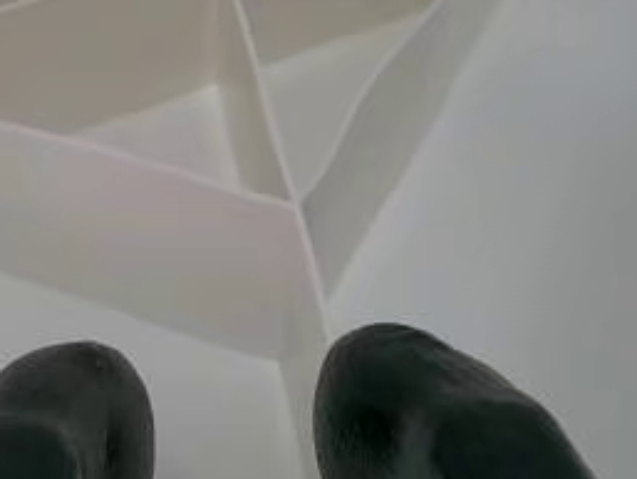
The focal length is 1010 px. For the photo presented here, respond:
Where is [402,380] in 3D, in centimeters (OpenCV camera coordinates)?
(0.7, 1.2, 8.5)

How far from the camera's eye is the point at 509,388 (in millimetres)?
86

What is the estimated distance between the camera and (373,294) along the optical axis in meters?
0.164

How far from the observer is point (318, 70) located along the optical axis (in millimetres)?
211

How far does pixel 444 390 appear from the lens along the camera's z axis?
8.2 cm

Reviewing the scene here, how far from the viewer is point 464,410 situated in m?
0.079

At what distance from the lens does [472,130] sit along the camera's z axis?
8.04 inches

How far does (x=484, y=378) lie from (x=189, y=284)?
76mm

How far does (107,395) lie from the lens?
8.5cm

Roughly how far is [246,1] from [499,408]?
146mm

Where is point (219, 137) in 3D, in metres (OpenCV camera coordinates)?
(-0.019, -0.019, 0.193)

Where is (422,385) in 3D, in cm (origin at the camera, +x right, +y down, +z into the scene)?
(0.8, 1.2, 8.4)

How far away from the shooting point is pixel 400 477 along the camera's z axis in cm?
8.0

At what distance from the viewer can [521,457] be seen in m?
0.074
